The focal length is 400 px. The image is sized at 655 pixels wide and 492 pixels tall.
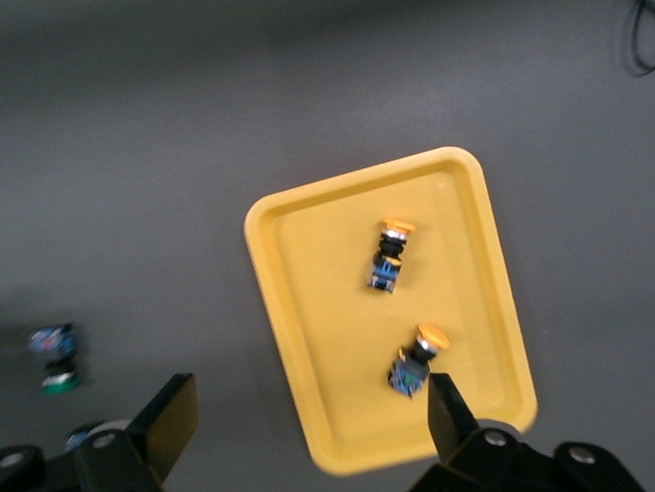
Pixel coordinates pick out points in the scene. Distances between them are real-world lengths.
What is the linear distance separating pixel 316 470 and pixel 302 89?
0.46 m

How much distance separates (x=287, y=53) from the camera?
44.7 cm

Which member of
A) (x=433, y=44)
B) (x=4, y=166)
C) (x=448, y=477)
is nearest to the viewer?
(x=448, y=477)

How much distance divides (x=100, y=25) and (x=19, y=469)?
514 mm

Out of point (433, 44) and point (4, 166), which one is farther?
point (4, 166)

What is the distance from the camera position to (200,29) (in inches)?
17.68

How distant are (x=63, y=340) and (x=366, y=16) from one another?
1.704 ft

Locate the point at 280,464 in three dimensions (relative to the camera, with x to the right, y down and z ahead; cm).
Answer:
(-6.2, 27.4, 49.7)

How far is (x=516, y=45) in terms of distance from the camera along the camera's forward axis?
1.422 feet

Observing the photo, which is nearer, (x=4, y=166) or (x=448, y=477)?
(x=448, y=477)

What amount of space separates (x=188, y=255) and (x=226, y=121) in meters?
0.17

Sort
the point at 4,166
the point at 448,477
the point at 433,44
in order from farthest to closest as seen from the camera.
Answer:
the point at 4,166, the point at 433,44, the point at 448,477

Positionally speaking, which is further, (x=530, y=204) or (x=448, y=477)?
(x=530, y=204)

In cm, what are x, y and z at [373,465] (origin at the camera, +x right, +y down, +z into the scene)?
(5.0, 25.6, 46.1)

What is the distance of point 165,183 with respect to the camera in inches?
18.45

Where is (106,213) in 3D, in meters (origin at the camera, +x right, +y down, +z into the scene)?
(-0.270, -0.041, 0.476)

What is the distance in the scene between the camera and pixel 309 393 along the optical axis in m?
0.46

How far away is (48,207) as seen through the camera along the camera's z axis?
47.9 cm

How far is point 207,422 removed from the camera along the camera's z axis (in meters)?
0.50

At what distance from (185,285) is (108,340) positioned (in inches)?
4.89

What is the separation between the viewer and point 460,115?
0.44 metres

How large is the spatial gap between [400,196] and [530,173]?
0.15 metres

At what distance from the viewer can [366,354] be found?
476 mm
